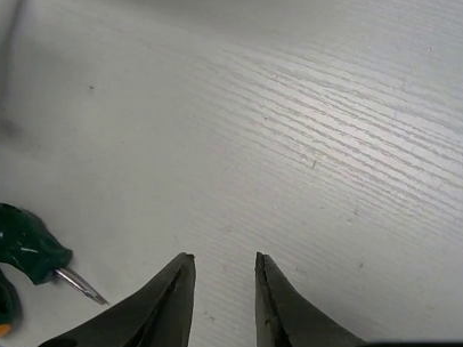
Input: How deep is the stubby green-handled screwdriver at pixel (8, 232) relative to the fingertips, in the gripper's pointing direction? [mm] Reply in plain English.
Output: 81 mm or so.
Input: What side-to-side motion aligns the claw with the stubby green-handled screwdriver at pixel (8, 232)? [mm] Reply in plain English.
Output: That's 138 mm left.
